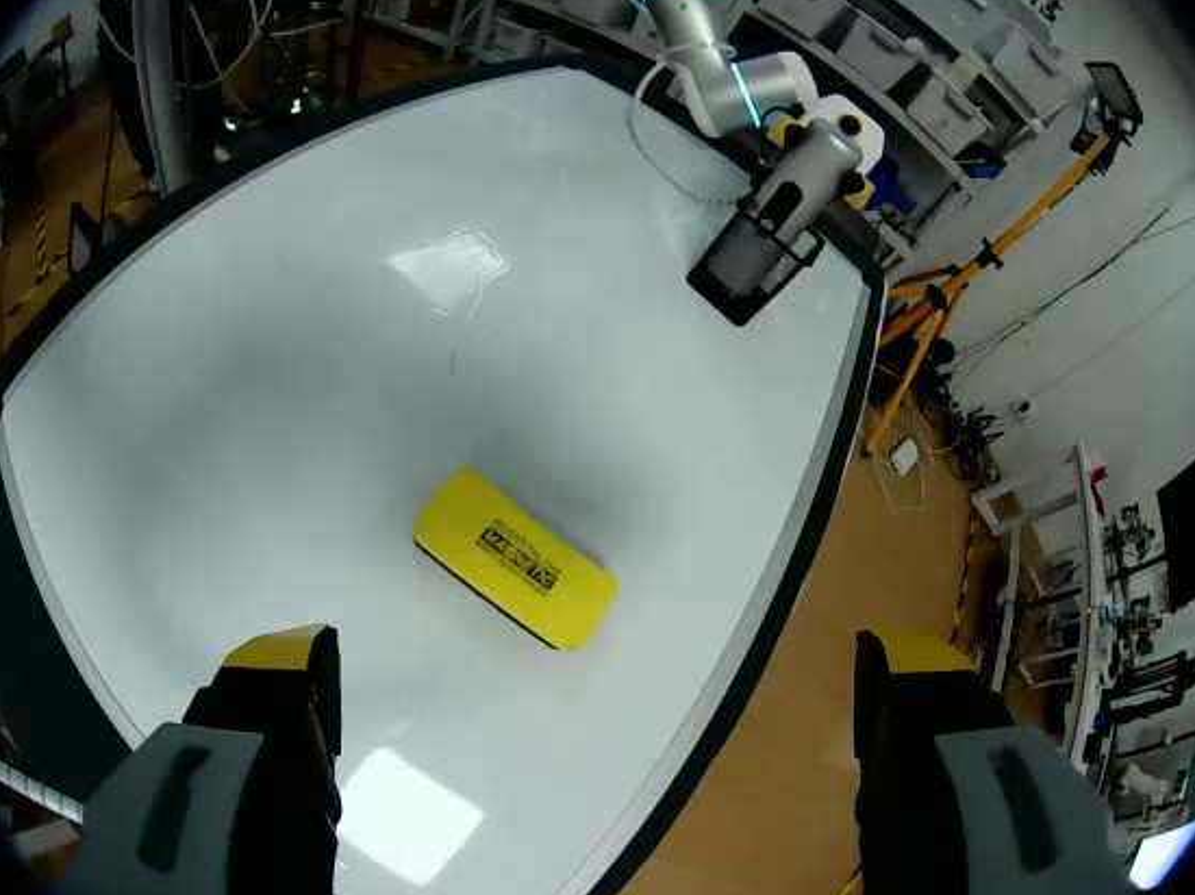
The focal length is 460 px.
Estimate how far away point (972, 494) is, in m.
1.856
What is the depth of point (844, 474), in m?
0.385
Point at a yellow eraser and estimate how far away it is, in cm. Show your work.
Pixel: (535, 578)
Edge pixels: (433, 499), (597, 625)
Apparent size = √((597 - 433)² + (625 - 499)²) = 207 px
True size ≈ 10.8 cm
Distance from the camera = focal length · true size / apparent size = 460 · 10.8 / 207 = 24.0 cm
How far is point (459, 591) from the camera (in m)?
0.236
